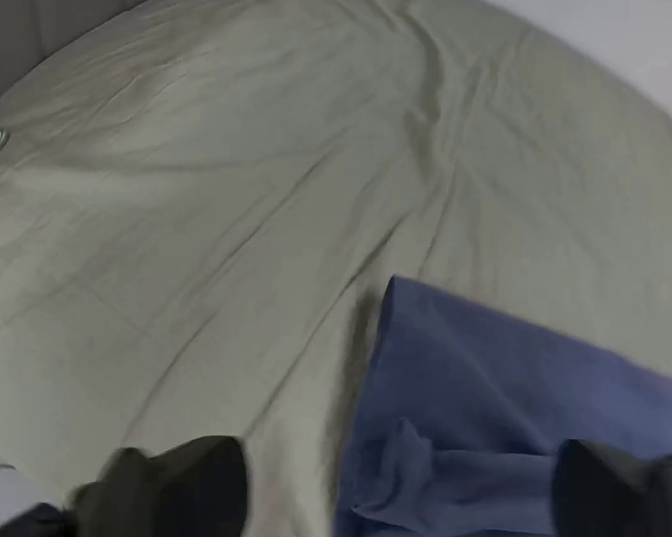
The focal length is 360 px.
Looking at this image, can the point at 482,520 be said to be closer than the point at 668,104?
Yes

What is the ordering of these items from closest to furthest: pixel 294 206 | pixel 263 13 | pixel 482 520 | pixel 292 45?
pixel 482 520 → pixel 294 206 → pixel 292 45 → pixel 263 13

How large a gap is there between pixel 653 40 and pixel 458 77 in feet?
2.870

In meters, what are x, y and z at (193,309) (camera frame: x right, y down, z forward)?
(-0.083, 0.023, 0.203)

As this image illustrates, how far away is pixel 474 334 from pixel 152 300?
0.200 m

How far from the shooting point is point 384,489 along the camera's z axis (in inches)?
6.35

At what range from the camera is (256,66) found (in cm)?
35.1

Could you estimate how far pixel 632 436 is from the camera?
0.657ft

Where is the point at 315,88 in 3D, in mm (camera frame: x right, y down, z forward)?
(-27, -181, 341)

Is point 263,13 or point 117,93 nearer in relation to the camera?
point 117,93

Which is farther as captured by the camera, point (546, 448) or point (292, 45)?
point (292, 45)

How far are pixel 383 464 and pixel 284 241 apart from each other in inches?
5.83

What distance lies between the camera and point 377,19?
485mm

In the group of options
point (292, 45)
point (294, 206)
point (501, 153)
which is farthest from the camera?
point (292, 45)

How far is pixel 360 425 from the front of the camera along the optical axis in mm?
181

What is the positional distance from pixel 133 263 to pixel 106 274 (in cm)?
1.9

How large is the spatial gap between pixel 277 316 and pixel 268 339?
0.050 feet

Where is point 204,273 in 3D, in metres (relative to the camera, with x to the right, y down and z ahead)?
(-0.081, 0.003, 0.217)

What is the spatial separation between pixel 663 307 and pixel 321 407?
366 millimetres

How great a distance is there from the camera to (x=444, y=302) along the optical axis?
0.227m

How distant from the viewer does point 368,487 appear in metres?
0.162

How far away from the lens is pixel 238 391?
7.18 inches

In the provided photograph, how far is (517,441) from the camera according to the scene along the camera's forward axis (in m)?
0.181
